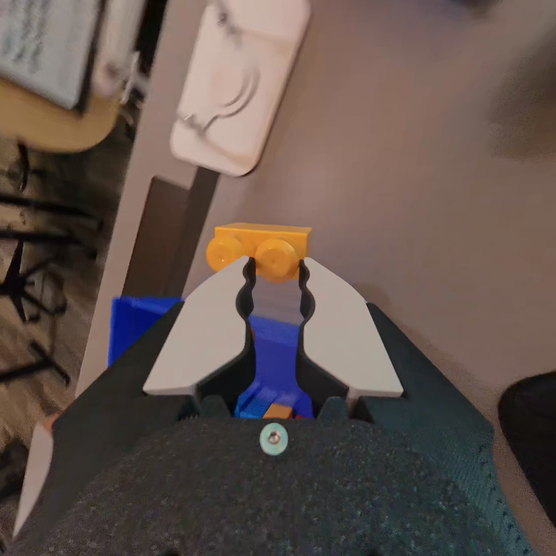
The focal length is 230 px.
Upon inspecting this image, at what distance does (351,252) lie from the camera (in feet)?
0.946

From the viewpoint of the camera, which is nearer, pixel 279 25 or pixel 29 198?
pixel 279 25

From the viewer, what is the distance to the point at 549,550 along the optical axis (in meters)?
0.230

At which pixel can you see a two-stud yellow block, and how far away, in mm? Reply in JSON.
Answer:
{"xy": [261, 243], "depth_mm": 138}

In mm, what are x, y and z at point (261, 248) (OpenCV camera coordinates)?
(-10, -17, 136)

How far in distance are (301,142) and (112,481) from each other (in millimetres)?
343

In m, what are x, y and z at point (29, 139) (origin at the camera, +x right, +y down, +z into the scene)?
(-0.202, -0.113, 0.190)

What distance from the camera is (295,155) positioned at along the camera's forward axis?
308 millimetres

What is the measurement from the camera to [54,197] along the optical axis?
1724mm

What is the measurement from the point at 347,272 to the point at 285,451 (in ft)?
0.859

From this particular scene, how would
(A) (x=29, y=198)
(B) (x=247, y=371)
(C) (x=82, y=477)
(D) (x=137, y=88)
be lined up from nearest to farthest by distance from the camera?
(C) (x=82, y=477) < (B) (x=247, y=371) < (D) (x=137, y=88) < (A) (x=29, y=198)

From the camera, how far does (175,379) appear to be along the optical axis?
6.4 centimetres

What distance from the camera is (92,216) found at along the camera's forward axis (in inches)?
60.76

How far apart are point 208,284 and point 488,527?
10.0 cm

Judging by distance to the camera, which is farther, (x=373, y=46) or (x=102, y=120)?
(x=373, y=46)

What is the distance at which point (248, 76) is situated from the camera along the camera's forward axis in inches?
12.51

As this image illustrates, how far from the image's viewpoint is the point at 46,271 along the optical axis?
1814mm

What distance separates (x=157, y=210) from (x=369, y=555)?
459mm
